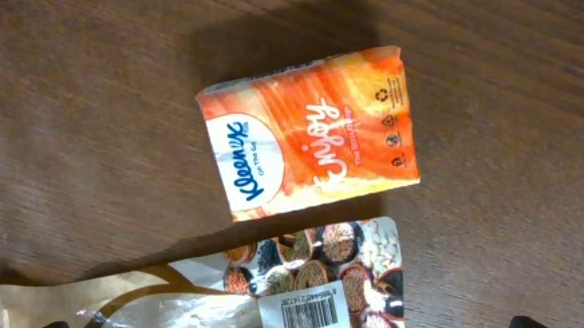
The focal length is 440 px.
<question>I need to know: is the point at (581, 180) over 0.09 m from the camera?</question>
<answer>yes</answer>
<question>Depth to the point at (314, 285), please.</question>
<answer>The distance from the camera to the point at (314, 285) is 0.186 m.</answer>
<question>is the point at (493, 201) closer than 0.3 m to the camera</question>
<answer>yes</answer>
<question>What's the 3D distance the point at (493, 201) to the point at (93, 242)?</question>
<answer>The distance separating the point at (493, 201) and the point at (93, 242) is roughly 0.185 m.</answer>
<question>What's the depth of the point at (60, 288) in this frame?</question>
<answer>From the viewpoint of this photo, the point at (60, 288) is 0.209 m away.</answer>
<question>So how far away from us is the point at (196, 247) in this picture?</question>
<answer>From the viewpoint of this photo, the point at (196, 247) is 0.202 m away.</answer>
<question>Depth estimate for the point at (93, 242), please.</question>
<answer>The distance between the camera and the point at (93, 242) comes out to 0.203 m.</answer>
